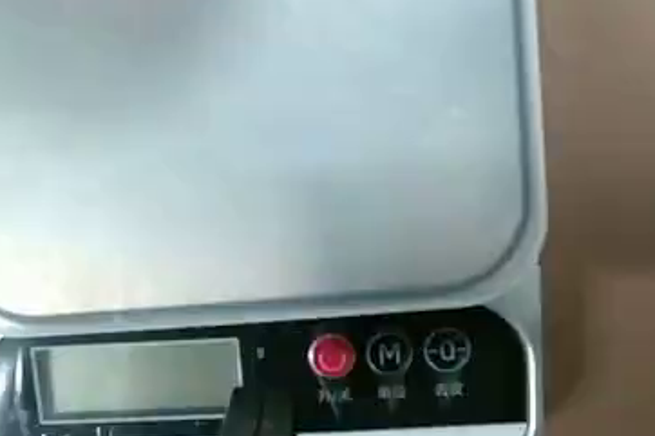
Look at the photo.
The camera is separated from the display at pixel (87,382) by 182 millimeters.
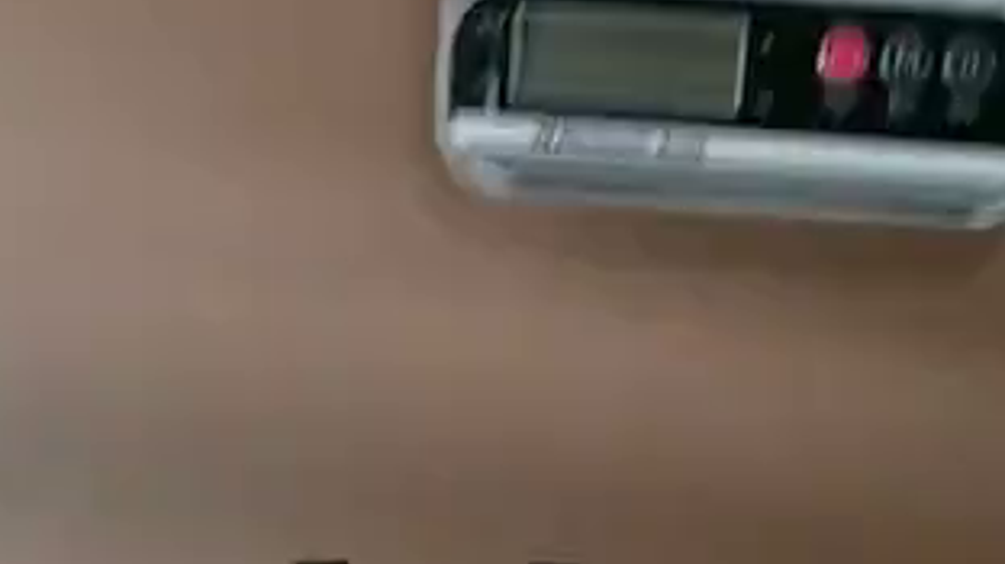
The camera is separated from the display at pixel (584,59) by 296 millimeters.
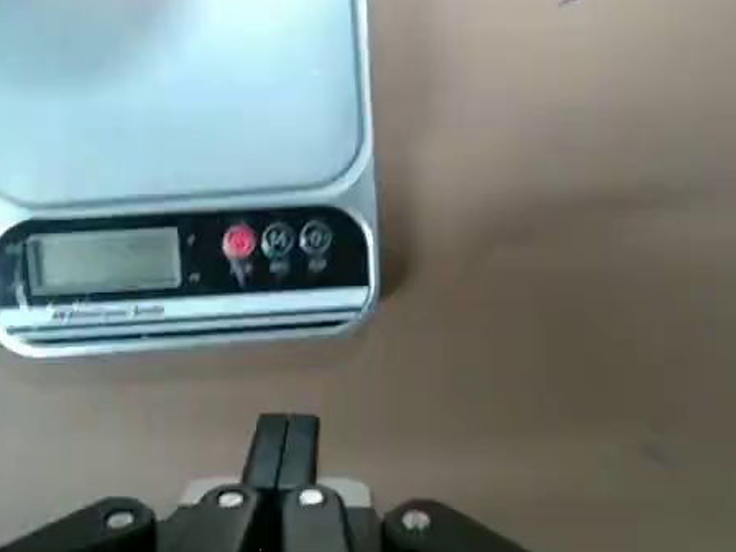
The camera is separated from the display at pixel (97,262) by 238 millimeters.
